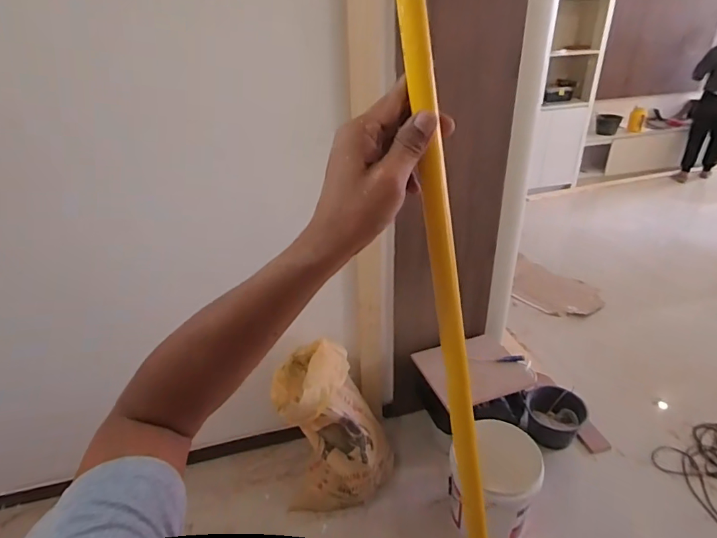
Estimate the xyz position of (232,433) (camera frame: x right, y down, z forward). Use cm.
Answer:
(-57.3, 74.7, 205.6)

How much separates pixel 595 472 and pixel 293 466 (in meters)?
1.263

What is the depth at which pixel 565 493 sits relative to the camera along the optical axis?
70.53 inches

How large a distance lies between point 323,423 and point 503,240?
40.42 inches

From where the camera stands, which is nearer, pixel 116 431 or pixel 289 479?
pixel 116 431

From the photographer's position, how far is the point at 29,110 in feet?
5.176

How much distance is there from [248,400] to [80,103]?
1.399 m

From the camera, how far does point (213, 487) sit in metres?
1.953

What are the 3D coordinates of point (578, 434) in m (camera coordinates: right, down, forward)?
(0.968, 0.731, 1.996)

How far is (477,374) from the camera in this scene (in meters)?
1.847

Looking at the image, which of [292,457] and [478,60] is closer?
[478,60]

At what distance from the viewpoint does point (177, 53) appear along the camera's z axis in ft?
6.144

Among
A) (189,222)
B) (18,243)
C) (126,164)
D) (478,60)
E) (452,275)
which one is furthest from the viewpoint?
(189,222)

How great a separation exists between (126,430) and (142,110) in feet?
6.178

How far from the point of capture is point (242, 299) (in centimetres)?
36.8

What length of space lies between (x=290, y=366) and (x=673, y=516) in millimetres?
1524

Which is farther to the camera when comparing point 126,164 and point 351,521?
point 126,164

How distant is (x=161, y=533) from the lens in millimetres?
322

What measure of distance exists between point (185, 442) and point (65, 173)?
1801 mm

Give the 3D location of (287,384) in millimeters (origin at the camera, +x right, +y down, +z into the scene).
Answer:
(-277, 453, 1776)

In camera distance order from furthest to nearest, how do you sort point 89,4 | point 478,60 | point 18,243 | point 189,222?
1. point 189,222
2. point 18,243
3. point 89,4
4. point 478,60

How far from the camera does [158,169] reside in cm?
213.4

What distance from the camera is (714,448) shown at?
1946mm
